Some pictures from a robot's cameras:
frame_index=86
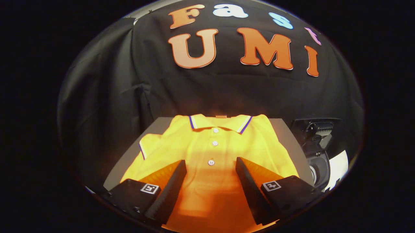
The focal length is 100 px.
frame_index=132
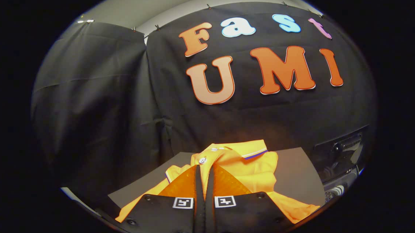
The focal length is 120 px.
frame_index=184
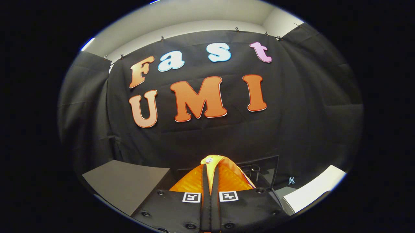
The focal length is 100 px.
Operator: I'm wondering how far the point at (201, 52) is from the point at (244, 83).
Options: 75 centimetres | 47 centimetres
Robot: 47 centimetres
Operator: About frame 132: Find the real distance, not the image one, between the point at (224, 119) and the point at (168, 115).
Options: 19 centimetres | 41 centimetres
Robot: 41 centimetres
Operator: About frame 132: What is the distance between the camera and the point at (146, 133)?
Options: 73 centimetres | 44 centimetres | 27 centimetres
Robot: 73 centimetres
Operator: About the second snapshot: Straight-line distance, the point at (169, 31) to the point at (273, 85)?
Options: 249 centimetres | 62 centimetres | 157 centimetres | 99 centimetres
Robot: 99 centimetres
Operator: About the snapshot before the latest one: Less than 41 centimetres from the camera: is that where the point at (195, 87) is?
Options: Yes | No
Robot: No
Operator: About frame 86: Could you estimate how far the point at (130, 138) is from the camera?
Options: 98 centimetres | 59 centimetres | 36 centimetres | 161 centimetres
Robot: 59 centimetres
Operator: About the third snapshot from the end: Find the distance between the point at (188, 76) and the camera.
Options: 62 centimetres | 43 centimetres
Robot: 62 centimetres
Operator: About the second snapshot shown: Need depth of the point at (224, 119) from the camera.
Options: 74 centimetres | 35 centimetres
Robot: 74 centimetres
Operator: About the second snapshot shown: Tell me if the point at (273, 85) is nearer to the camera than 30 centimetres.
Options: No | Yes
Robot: No
